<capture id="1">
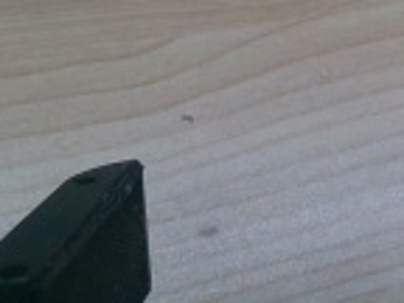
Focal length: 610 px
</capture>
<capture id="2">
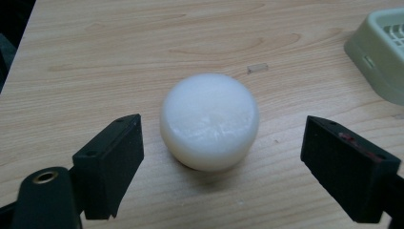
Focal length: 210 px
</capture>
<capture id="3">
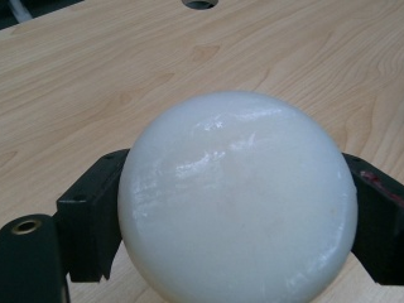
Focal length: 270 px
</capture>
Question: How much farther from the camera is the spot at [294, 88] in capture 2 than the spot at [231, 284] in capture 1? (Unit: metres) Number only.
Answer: 0.054

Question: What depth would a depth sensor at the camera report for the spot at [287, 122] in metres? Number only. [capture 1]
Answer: 0.151

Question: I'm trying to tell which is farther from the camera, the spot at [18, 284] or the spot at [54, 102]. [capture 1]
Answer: spot at [54, 102]

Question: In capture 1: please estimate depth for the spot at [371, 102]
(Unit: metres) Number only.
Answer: 0.153

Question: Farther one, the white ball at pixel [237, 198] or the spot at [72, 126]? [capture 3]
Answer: spot at [72, 126]

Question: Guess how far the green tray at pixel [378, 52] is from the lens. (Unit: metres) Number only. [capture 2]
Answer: 0.175

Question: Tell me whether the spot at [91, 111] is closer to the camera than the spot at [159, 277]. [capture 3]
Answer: No.

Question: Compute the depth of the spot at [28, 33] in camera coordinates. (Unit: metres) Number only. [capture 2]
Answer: 0.223

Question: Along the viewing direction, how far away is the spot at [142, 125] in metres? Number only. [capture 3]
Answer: 0.251

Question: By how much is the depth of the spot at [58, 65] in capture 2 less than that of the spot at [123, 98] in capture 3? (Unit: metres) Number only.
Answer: 0.066

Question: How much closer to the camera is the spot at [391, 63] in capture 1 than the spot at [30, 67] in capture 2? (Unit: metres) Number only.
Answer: 0.038

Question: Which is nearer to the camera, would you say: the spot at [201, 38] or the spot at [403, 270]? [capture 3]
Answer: spot at [403, 270]

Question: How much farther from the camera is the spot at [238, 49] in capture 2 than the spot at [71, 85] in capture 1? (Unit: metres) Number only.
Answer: 0.051

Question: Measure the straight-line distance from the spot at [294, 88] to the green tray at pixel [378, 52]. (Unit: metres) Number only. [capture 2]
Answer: 0.075

